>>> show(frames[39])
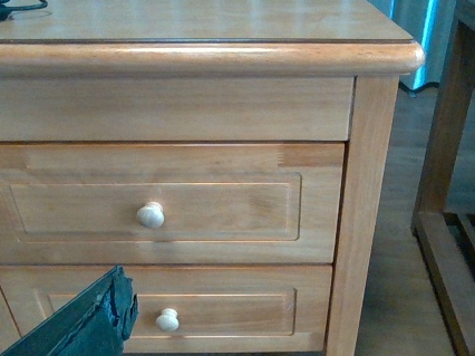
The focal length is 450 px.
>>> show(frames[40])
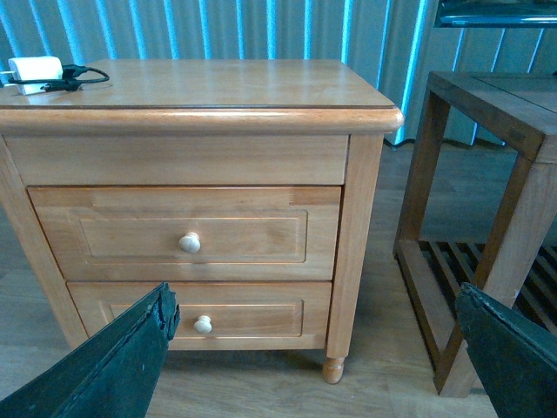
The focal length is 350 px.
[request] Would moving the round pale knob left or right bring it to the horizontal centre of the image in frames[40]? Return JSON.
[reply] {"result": "right"}
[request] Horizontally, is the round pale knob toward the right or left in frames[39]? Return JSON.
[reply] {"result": "left"}
